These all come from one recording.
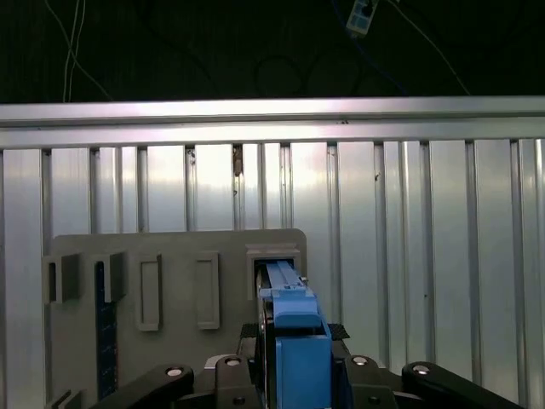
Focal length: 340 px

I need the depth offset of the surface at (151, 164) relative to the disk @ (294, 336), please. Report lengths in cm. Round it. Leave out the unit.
15

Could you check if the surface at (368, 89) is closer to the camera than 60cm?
no

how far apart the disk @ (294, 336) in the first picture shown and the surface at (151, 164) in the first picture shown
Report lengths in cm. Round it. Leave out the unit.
21

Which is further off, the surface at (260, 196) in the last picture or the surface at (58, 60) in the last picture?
surface at (58, 60) in the last picture

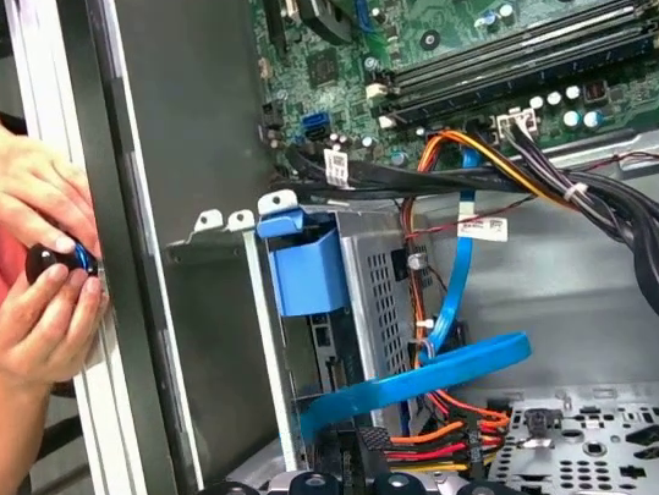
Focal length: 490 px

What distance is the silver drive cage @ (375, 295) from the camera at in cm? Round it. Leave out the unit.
21

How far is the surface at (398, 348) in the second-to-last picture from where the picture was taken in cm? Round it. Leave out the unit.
29

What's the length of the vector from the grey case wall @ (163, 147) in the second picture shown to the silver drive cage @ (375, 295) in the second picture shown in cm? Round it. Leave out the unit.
12

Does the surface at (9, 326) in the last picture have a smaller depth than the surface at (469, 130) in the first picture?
no

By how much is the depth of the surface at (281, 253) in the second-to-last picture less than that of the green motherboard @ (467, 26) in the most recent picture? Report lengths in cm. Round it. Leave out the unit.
5

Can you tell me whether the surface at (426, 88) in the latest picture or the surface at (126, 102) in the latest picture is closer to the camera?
surface at (126, 102) in the latest picture

